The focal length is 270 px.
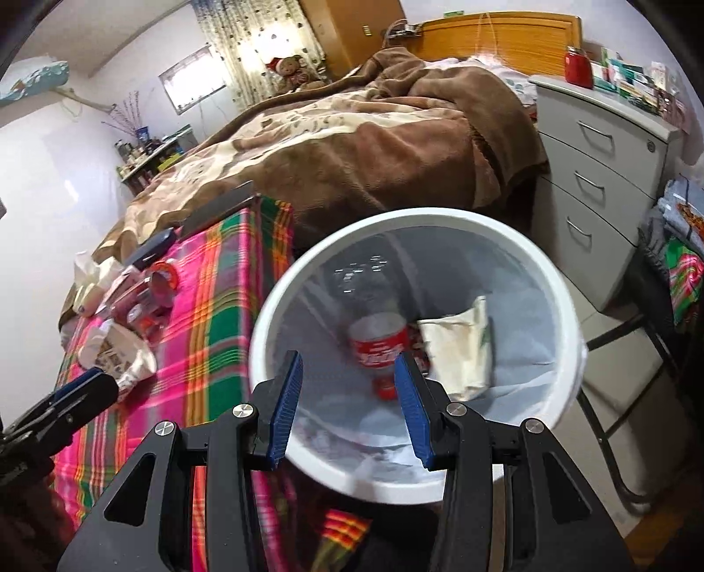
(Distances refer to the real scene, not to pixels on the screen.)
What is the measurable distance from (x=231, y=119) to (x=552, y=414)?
281.9cm

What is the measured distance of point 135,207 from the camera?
884 millimetres

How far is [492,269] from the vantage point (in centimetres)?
21.9

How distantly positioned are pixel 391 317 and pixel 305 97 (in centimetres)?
146.8

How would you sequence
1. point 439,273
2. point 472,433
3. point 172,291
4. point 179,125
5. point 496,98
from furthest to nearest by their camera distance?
point 179,125, point 496,98, point 172,291, point 439,273, point 472,433

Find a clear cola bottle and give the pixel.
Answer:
[379,343]

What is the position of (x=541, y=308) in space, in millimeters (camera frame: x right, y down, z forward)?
(146, 11, 163)

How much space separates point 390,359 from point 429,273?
97 mm

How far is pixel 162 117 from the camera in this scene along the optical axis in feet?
5.749

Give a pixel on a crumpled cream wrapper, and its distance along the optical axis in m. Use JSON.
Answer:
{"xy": [462, 352], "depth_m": 0.222}

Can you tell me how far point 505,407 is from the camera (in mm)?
165

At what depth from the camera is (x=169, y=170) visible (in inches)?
52.20

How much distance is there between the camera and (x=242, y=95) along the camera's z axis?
6.013ft

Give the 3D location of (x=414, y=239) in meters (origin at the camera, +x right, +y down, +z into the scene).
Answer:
(0.068, -0.052, 0.256)

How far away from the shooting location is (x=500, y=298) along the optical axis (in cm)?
21.8

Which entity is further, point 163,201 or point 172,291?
point 163,201

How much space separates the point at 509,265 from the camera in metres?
0.200

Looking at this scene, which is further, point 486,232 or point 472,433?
point 486,232

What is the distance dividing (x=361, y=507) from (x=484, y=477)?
204 millimetres
